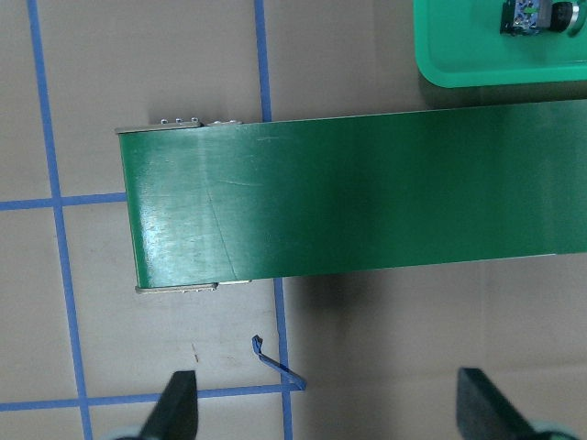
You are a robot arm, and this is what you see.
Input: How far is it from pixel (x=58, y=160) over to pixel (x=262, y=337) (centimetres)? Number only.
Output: 30.5
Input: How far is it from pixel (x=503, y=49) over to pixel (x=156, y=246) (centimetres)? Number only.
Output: 42.4
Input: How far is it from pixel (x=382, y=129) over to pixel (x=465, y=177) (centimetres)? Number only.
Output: 9.3
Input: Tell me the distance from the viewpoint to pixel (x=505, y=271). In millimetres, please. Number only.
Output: 497
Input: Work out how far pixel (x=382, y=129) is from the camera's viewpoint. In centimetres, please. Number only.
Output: 40.2
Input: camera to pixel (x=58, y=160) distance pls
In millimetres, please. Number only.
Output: 469
